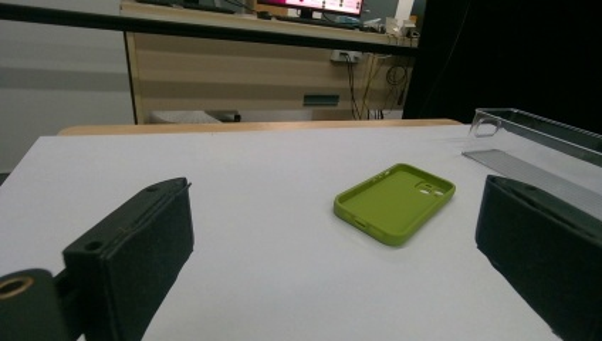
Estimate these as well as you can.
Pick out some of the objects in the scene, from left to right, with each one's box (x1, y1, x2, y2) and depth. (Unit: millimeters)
- black keyboard: [273, 16, 359, 30], 1625 mm
- white power outlet: [331, 50, 363, 63], 1569 mm
- green phone case: [334, 163, 456, 246], 318 mm
- clear plastic box: [463, 108, 602, 219], 367 mm

